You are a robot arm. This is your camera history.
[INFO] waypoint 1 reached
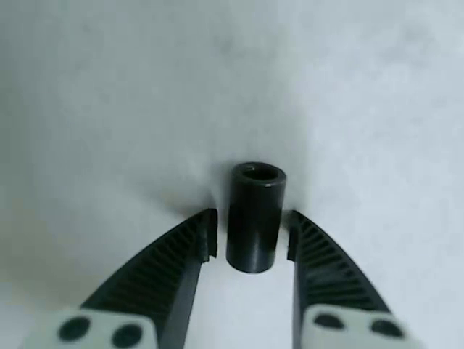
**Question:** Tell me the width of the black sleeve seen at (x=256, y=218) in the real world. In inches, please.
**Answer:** 0.8

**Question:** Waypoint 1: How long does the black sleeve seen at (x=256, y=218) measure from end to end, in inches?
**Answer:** 1.7

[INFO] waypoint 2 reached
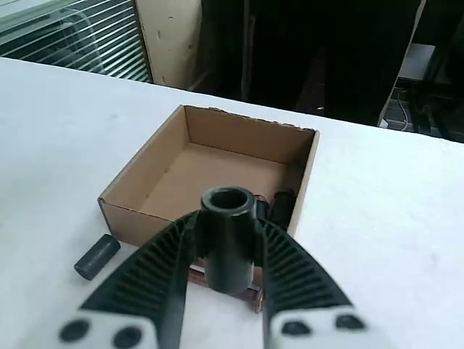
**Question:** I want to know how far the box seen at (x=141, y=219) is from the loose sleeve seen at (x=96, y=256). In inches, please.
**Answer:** 1.8

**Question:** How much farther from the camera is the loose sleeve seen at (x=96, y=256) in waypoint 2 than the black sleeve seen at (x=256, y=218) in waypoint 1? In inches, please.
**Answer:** 5.4

